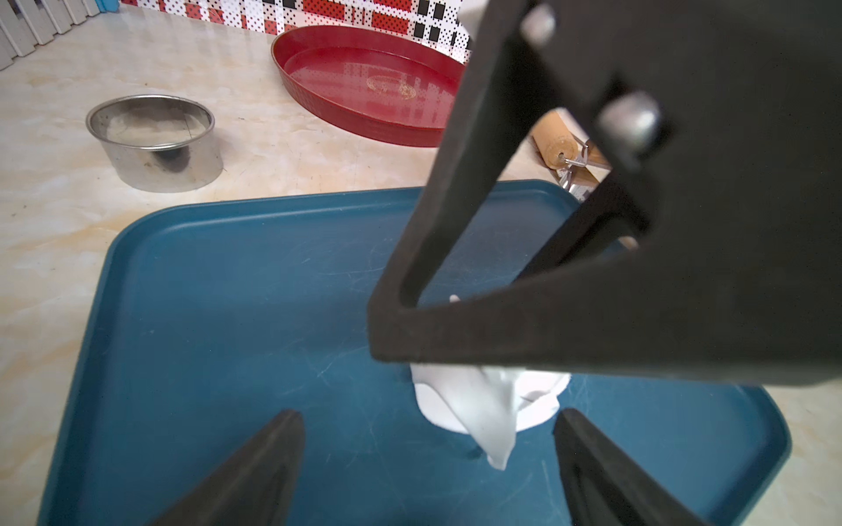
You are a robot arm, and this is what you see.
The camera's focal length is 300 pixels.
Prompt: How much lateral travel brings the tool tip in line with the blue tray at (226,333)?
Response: 10.6 centimetres to the left to line up with the blue tray at (226,333).

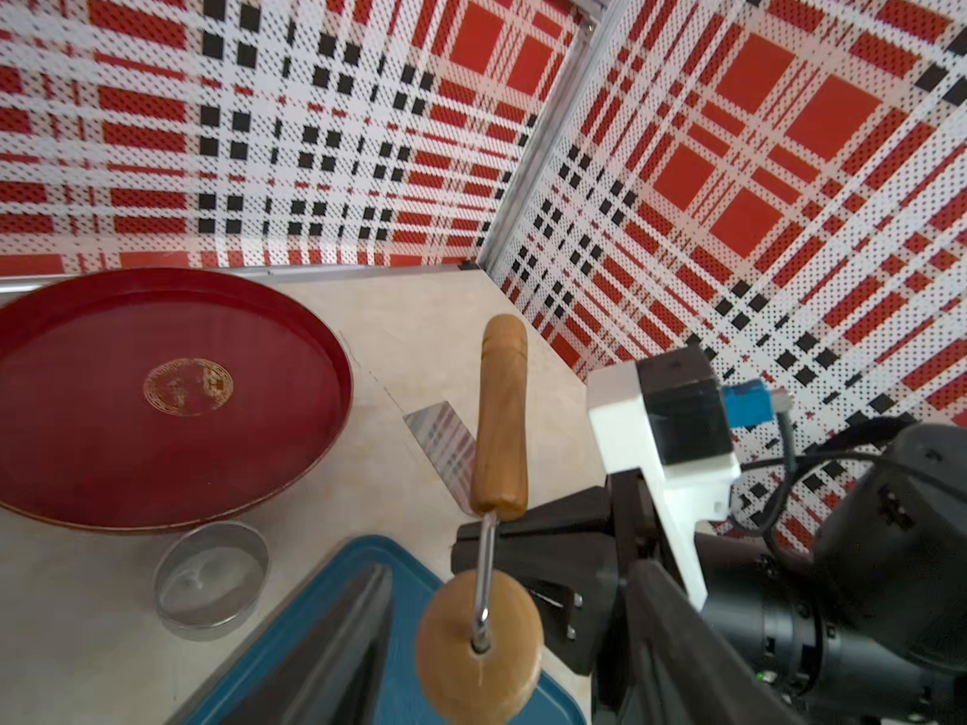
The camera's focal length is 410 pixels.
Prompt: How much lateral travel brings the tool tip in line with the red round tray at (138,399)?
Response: 34.2 centimetres to the left to line up with the red round tray at (138,399).

